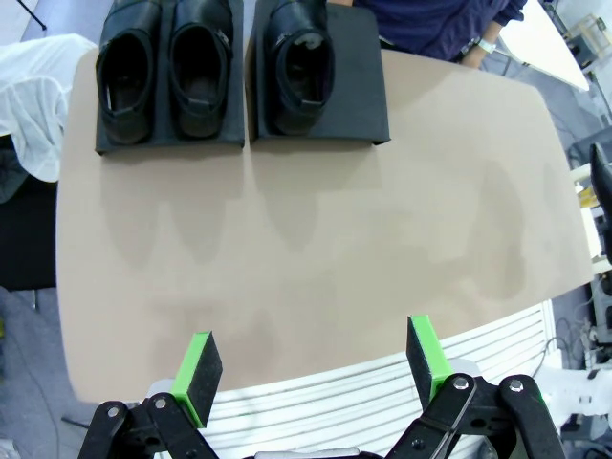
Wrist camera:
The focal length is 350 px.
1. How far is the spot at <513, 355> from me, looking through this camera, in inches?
That's 29.5 in.
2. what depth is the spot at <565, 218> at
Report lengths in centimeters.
About 73.0 cm from the camera.
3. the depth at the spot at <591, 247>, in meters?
1.059 m or so.
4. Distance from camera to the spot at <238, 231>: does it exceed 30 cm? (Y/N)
Y
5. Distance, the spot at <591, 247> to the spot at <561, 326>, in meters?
Somewhere around 1.055 m.
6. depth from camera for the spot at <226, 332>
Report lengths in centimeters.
Its depth is about 46.3 cm.
